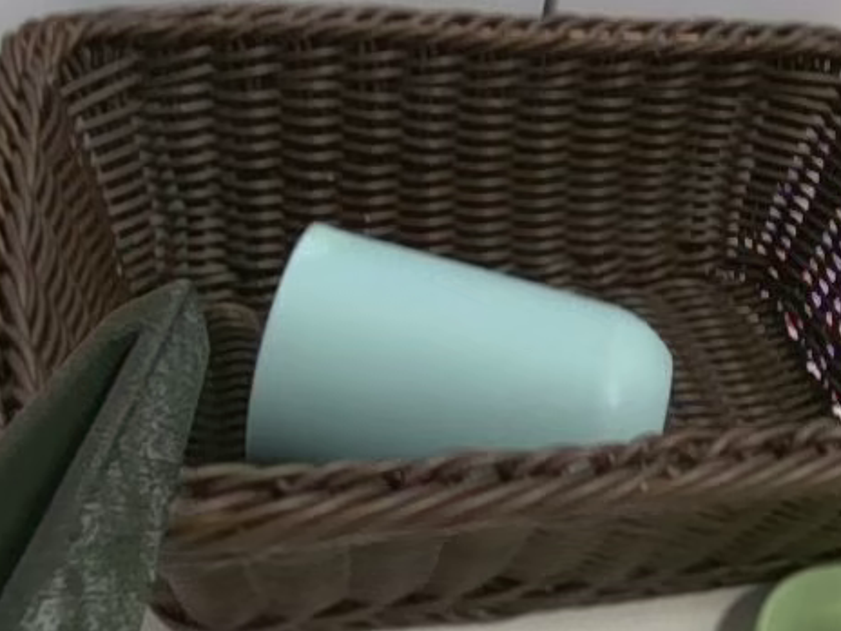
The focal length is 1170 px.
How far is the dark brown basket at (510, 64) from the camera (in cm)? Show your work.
Actual size ≈ 19.0 cm
Edge pixels: (529, 17), (529, 611)
Size in pixels = 611 - 17 = 594 px
Depth = focal length · actual size / size in pixels = 1170 · 19.0 / 594 = 37.4 cm
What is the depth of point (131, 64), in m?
0.349
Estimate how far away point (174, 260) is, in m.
0.388
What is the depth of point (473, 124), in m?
0.393
